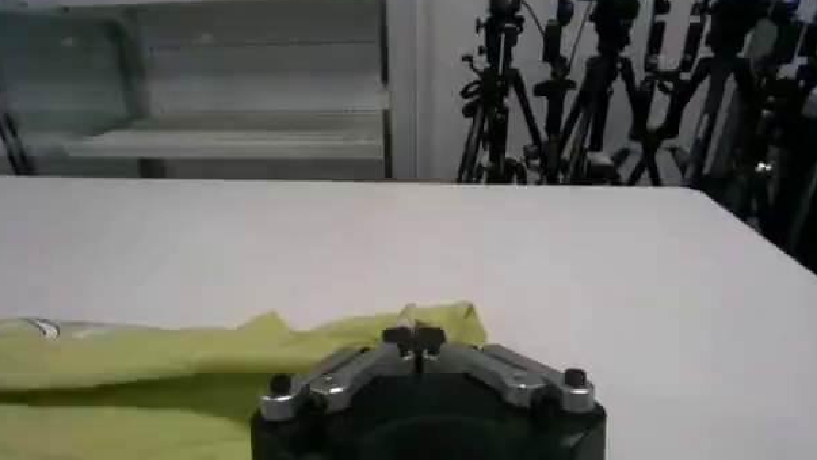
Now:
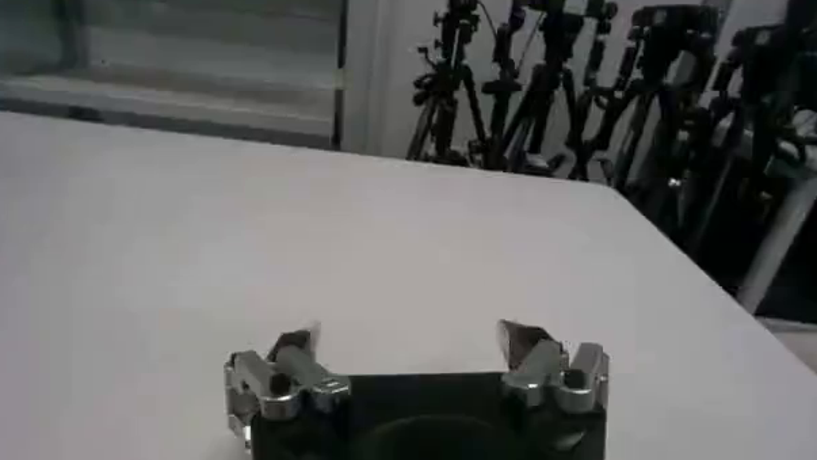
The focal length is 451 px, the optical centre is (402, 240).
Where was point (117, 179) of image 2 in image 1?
[183, 237]
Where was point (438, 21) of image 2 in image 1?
[480, 27]
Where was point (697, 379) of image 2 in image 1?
out of view
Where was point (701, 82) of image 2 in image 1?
[786, 51]
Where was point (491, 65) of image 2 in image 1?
[541, 66]
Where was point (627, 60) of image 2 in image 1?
[692, 38]
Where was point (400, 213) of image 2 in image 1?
[466, 246]
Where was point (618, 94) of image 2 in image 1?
[684, 76]
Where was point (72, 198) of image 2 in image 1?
[143, 263]
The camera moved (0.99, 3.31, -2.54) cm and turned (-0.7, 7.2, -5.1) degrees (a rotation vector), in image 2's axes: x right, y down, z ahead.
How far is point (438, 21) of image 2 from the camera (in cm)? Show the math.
Same point in image 1: (480, 27)
Lens distortion: small
With the camera's turn undone = (480, 27) rotated by (0.7, -7.2, 5.1) degrees = (441, 29)
Disparity in y = 29 - 21 = 8 px, too small to triangulate
Depth ≈ 116.4 cm
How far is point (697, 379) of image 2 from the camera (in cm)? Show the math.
Same point in image 1: out of view, so can't triangulate
Depth ≈ 30.4 cm
